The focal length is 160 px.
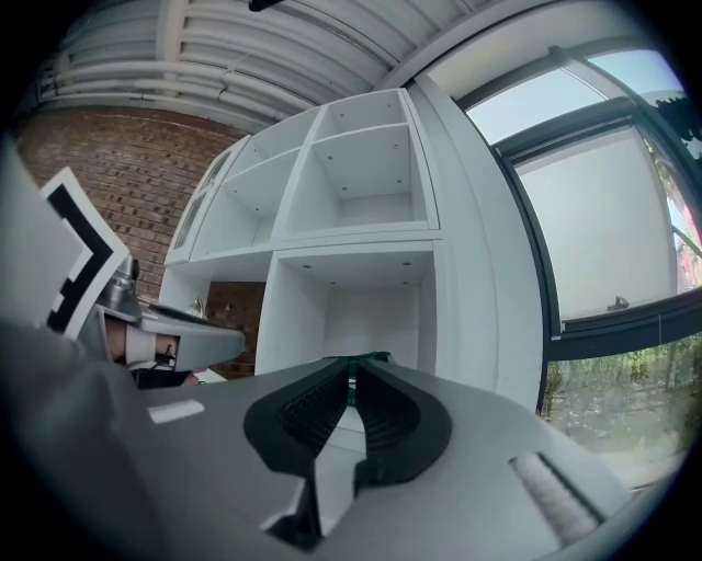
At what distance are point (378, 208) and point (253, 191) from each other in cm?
47.7

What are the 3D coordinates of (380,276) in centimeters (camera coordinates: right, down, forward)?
(5.7, -0.1, 34.0)

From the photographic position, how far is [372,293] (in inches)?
17.41

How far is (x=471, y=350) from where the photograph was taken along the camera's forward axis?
11.56 inches

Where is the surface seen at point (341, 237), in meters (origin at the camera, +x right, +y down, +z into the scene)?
(-0.017, -0.062, 0.250)

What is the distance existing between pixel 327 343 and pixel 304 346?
0.341ft

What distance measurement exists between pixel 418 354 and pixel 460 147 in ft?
2.100

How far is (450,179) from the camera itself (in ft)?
1.380

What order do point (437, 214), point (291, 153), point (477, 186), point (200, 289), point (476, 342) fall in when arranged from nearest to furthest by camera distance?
point (437, 214), point (476, 342), point (477, 186), point (291, 153), point (200, 289)

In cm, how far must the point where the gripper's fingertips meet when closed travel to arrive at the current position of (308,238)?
21.2

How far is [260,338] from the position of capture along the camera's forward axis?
24.2 cm

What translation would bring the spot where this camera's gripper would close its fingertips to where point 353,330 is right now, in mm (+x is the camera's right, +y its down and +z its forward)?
(10, 90, 326)

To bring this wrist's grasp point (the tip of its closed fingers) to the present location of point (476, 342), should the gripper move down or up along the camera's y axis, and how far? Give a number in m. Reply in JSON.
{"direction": "down", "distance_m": 0.086}

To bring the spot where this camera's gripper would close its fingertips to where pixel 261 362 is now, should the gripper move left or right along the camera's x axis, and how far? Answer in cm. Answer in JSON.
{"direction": "left", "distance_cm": 14.0}

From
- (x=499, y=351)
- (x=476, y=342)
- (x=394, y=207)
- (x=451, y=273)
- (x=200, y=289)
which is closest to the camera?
(x=451, y=273)

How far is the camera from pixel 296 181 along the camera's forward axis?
33.0 cm

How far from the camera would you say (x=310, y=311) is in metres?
0.384

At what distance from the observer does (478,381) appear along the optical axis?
0.854ft

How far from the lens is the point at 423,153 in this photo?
0.255m

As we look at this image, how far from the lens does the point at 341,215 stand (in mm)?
557

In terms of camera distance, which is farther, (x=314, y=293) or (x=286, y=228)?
(x=314, y=293)

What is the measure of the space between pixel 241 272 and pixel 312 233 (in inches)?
14.03

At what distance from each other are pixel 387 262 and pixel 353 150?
341mm

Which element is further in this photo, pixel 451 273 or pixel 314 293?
pixel 314 293

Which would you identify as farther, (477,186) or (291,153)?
(291,153)

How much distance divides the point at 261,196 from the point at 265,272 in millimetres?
343

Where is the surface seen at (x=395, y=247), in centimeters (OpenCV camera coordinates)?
(5.9, -4.2, 22.1)
